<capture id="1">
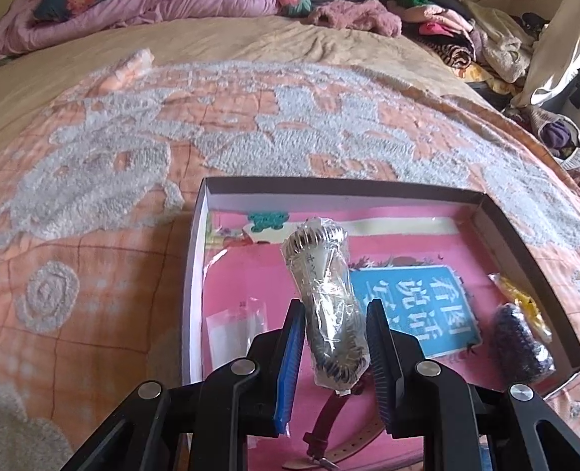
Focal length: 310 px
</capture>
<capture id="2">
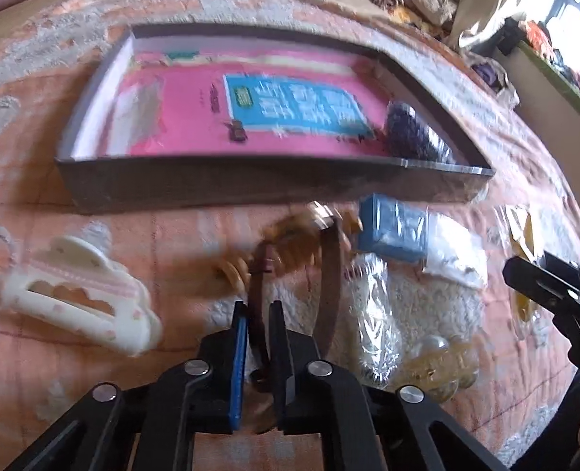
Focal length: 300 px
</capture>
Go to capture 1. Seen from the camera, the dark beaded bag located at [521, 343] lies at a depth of 0.181 meters.
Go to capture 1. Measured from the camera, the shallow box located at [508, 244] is 0.269 meters away.
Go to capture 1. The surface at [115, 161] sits 0.313 meters from the camera.
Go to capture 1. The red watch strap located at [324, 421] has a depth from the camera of 0.146 meters.
